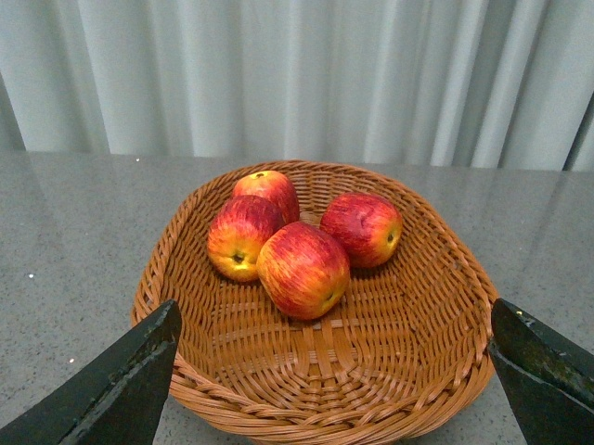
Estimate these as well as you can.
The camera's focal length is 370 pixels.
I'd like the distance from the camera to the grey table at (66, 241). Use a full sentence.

The depth at the grey table at (66, 241) is 40.7 cm.

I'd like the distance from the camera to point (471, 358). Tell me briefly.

The depth at point (471, 358) is 19.3 cm.

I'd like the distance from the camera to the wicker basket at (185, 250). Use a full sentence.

The depth at the wicker basket at (185, 250) is 30.9 cm.

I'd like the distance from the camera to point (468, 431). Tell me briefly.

The depth at point (468, 431) is 22.6 cm.

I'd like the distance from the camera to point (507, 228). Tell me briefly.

The depth at point (507, 228) is 45.8 cm.

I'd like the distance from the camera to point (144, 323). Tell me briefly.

The depth at point (144, 323) is 8.6 cm.

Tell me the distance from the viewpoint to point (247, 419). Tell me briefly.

Point (247, 419) is at a depth of 16.0 cm.

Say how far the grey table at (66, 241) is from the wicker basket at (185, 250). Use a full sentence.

The direct distance between the grey table at (66, 241) and the wicker basket at (185, 250) works out to 18.9 cm.

